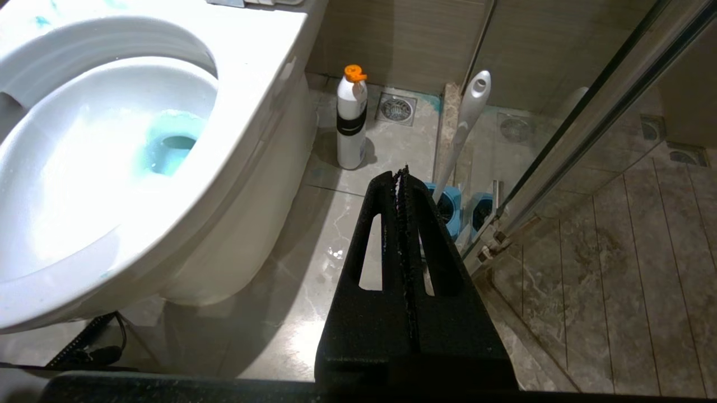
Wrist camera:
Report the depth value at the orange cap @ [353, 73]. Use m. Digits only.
0.65
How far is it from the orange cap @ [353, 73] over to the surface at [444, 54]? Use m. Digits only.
0.34
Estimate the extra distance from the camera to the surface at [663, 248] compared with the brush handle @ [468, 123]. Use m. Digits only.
0.34
